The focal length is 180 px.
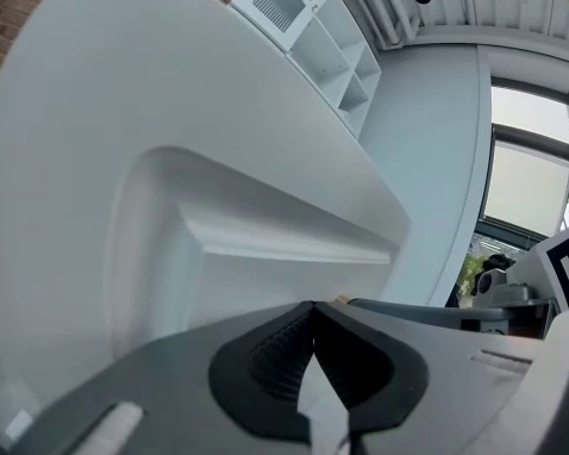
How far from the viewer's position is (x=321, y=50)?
2.417ft

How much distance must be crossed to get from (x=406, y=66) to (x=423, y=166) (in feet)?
4.00

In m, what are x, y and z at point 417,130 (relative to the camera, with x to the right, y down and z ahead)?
(0.996, -0.743, 1.029)

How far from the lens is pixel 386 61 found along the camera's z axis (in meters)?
1.29

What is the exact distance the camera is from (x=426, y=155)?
97.0 cm

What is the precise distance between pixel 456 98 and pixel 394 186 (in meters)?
0.96

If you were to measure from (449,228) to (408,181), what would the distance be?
42.1 cm

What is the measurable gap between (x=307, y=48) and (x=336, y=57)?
0.581 feet

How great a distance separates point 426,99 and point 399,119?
0.32 m

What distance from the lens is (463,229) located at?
2.501 feet

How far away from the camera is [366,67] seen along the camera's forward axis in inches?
38.13

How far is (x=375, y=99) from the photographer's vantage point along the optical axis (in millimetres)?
1315

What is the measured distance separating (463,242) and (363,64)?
143.0 centimetres

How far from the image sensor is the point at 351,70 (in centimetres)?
80.2

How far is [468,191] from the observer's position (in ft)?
2.50

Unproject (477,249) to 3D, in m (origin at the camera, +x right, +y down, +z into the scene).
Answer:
(1.389, 0.191, 0.866)

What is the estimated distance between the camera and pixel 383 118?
1.23 m

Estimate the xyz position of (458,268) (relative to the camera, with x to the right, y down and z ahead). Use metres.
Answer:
(0.998, 0.262, 0.749)
